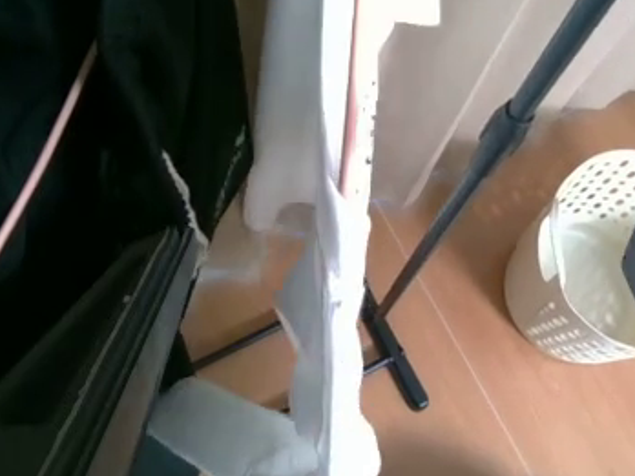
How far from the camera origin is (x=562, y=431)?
45.99 inches

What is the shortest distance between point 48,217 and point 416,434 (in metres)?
1.03

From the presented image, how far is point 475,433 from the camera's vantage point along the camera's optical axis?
1162 mm

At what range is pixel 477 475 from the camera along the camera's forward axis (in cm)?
113.1

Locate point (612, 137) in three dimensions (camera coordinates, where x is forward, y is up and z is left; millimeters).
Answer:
(1426, 251, -733)

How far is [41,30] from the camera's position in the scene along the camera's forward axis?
23.4 cm

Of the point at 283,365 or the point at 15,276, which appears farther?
the point at 283,365

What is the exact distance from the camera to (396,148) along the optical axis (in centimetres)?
108.7

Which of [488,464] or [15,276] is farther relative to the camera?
[488,464]

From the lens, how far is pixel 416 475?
1.13 meters

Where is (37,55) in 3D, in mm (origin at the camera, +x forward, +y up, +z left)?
(238, 69, 106)

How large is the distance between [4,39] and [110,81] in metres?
0.04

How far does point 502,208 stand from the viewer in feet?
4.45

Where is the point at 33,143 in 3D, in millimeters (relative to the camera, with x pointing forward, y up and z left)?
(245, 37, 112)

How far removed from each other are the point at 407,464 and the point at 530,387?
307 millimetres

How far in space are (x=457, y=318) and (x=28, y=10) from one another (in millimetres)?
1133

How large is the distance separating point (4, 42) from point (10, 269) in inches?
3.45

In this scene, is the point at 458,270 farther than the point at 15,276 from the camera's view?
Yes

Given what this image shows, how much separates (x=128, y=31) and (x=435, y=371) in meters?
1.07

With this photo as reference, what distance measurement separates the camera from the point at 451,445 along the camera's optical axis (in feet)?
3.78

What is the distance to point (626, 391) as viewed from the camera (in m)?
1.20
